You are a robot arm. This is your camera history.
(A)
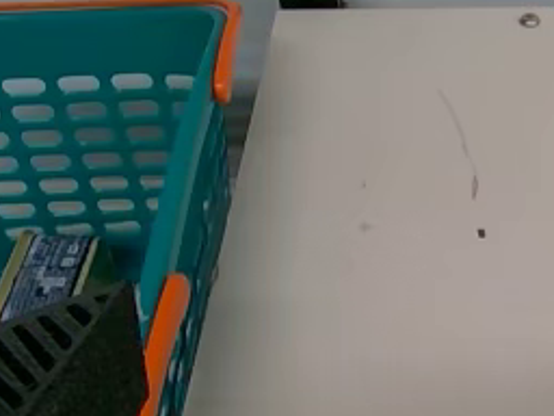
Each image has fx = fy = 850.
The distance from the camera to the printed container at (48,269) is 53.6 centimetres.
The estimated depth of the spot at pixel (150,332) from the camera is 29.4 centimetres.
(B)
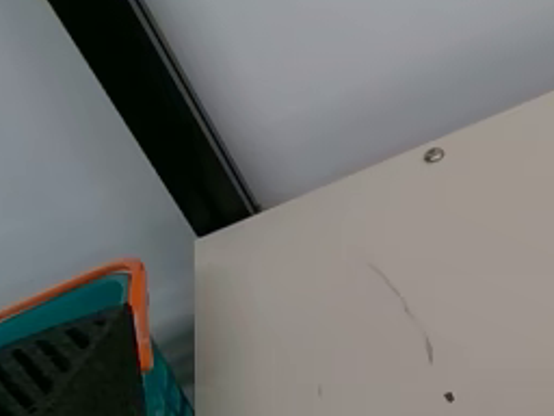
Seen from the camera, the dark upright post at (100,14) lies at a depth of 50.7 centimetres.
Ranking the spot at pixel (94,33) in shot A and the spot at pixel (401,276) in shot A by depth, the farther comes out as the spot at pixel (94,33) in shot A.
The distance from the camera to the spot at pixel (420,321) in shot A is 37.5 centimetres.
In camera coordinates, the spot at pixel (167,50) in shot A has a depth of 50.6 centimetres.
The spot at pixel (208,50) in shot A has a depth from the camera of 43.3 centimetres.
